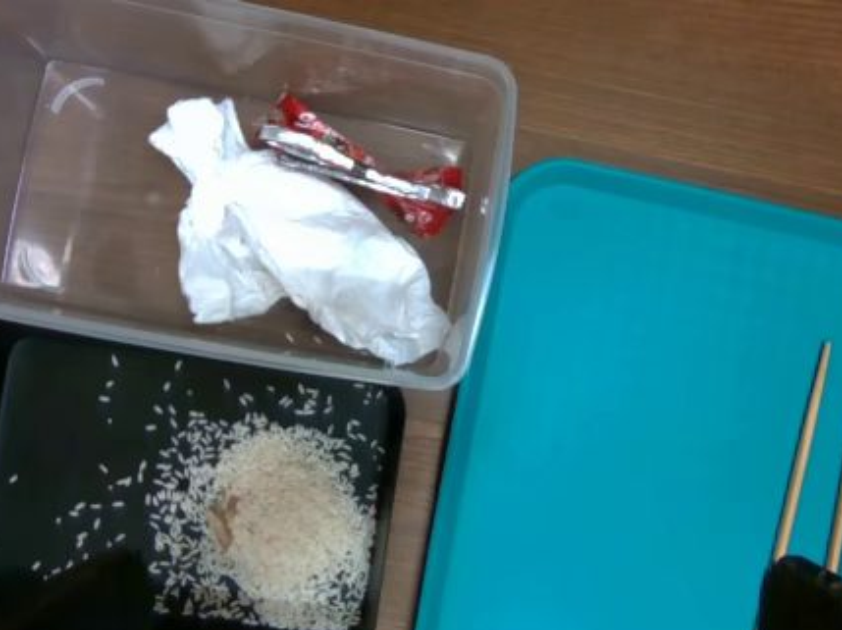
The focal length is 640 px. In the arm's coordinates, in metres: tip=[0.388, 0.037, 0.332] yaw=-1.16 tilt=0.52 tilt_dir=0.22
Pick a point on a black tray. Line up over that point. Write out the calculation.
Black tray: pixel (28, 430)
Going straight down, the gripper lands at: (405, 433)
Error right in the picture ≈ -0.242 m
Error up in the picture ≈ 0.000 m
Picture right, in the arm's axes = (cos(yaw), sin(yaw)) = (cos(-1.16), sin(-1.16)) = (0.399, -0.917)
Picture up, in the arm's axes = (-sin(yaw), cos(yaw)) = (0.917, 0.399)
Move = error right × picture right + error up × picture up = -0.242 × (0.399, -0.917) + 0.000 × (0.917, 0.399) = (-0.097, 0.222) m
Target = tip + move = (0.388, 0.037) + (-0.097, 0.222) = (0.291, 0.259) m
Length of the move = √((-0.097)² + 0.222²) = 0.242 m
Lined up before moving (within 0.02 m)? 0.242 ≥ 0.02, so no
